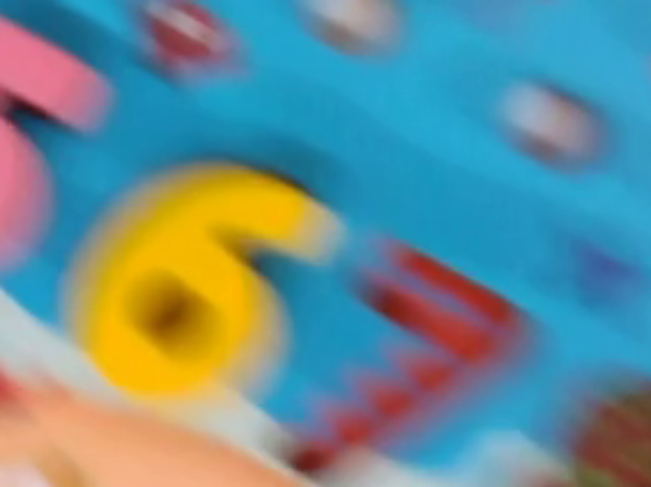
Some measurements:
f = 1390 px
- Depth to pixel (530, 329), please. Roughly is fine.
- about 23 cm
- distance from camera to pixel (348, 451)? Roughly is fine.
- about 22 cm
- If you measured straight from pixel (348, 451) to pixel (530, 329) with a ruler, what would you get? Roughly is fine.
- about 3 cm
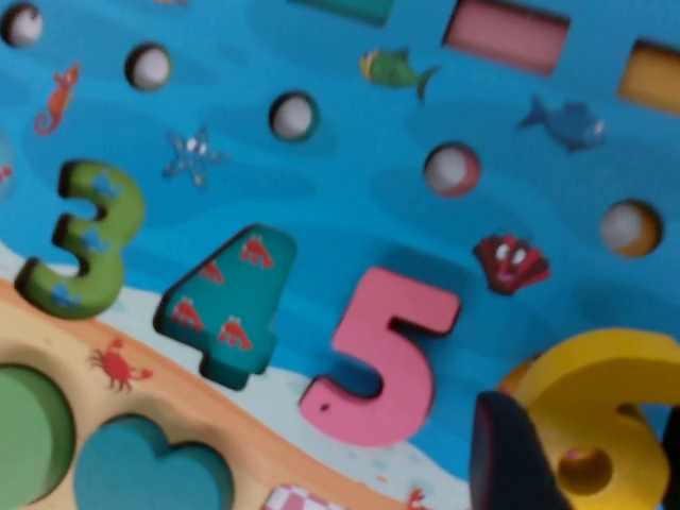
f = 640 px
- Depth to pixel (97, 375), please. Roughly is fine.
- about 16 cm
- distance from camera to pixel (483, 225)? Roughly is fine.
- about 15 cm
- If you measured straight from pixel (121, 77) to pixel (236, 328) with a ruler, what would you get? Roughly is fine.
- about 7 cm
